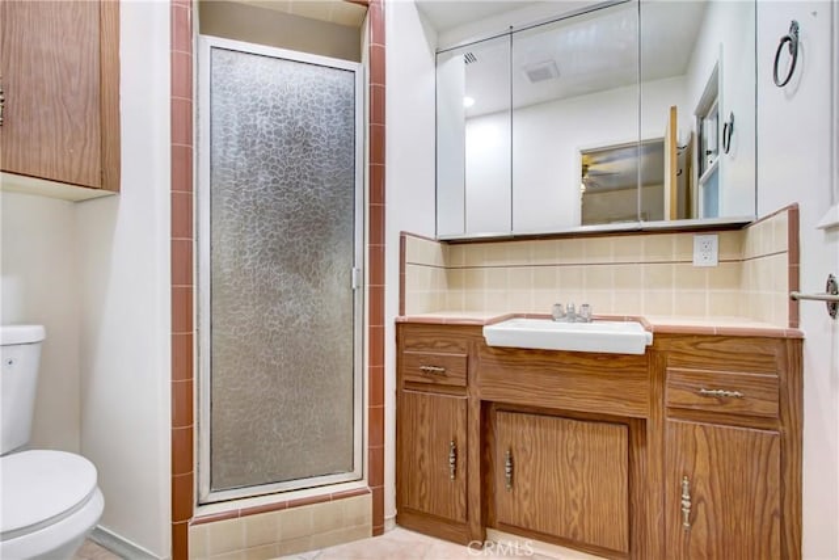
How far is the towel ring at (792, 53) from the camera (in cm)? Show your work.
Endpoints: (794, 20), (778, 87)
True size ≈ 19.3 cm
Apparent size = √((794 - 778)² + (87 - 20)²) = 69 px
Focal length ≈ 410 px
Depth = focal length × true size / apparent size = 410 × 19.3 / 69 = 114.7 cm
